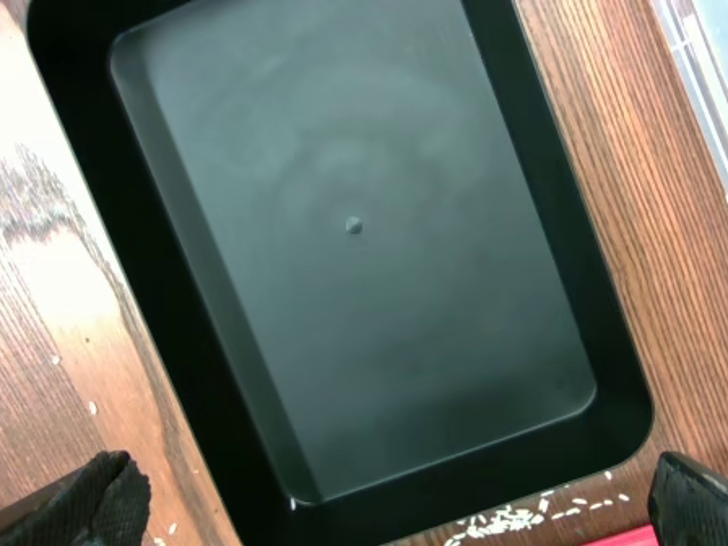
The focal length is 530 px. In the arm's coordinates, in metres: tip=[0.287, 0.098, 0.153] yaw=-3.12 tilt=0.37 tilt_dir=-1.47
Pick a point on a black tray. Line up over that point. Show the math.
Black tray: at (317, 138)
Going straight down, the gripper lands at: (408, 333)
Gap right in the image: about -0.044 m
Gap up in the image: about 0.093 m
Image right, in the arm's axes = (cos(yaw), sin(yaw)) = (cos(-3.12), sin(-3.12)) = (-1.000, -0.022)
Image up, in the arm's axes = (-sin(yaw), cos(yaw)) = (0.022, -1.000)
Move = gap right * image right + gap up * image up = -0.044 * (-1.000, -0.022) + 0.093 * (0.022, -1.000) = (0.046, -0.092) m
New position = tip + move = (0.287, 0.098) + (0.046, -0.092) = (0.333, 0.006) m
Distance to move = sqrt(0.046^2 + (-0.092)^2) = 0.103 m
Lined up already (within 0.02 m)? 0.103 >= 0.02, so no
